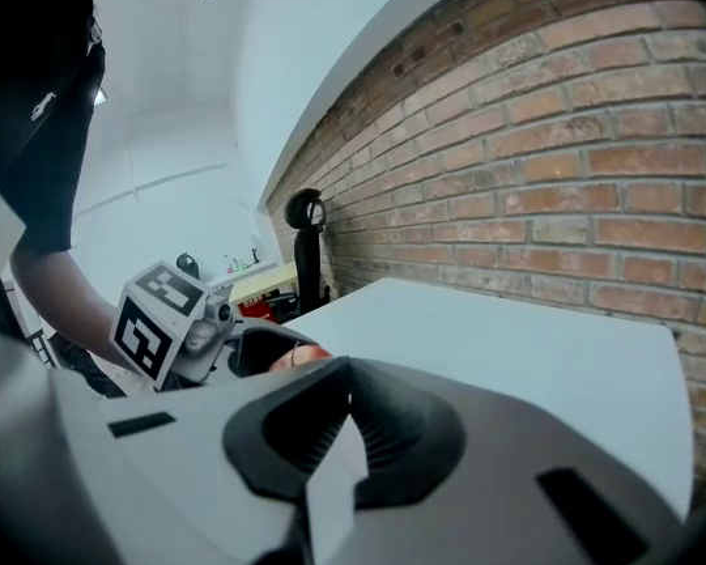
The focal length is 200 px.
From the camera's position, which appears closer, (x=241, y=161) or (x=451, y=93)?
(x=451, y=93)

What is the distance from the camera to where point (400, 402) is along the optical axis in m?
0.078

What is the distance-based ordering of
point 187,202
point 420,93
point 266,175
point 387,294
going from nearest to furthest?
point 420,93 < point 387,294 < point 266,175 < point 187,202

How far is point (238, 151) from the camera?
192.2cm

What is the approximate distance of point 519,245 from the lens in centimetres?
32.1

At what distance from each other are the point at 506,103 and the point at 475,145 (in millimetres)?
104

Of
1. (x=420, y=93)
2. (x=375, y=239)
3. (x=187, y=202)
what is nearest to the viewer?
(x=420, y=93)

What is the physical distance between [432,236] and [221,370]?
52.0cm

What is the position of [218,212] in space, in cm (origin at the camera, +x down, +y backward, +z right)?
(-79.5, -199.5, -158.5)

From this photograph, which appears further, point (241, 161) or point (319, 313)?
point (241, 161)

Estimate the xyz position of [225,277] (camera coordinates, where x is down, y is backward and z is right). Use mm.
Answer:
(-30, -1900, -1346)

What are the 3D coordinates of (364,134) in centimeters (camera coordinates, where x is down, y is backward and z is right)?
(-47.7, -53.7, 3.4)

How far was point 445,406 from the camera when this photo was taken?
0.065 m

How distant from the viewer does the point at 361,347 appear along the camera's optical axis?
16.01 inches

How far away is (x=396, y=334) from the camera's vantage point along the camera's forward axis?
1.361 ft

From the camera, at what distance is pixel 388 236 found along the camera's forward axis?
642 mm

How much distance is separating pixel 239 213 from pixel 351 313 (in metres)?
2.245

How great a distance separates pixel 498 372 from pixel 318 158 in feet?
3.261

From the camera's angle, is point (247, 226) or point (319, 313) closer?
point (319, 313)

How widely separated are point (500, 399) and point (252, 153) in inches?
75.16

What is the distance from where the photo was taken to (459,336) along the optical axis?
1.126 ft

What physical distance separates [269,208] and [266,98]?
1.322 meters

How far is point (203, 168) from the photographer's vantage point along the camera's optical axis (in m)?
1.818
